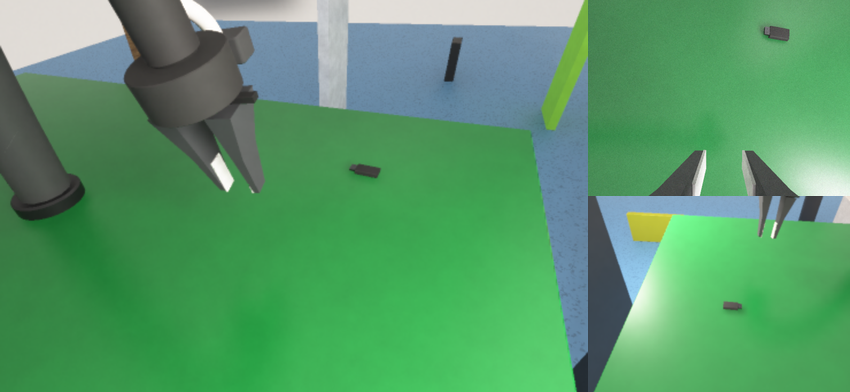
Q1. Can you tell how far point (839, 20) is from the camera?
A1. 24.0 cm

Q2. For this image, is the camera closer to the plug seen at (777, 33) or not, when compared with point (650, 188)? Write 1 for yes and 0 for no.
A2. 0

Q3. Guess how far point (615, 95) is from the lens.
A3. 18.9 cm

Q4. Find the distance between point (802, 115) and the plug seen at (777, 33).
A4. 14.1 cm

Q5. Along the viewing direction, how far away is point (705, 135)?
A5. 19.0 cm

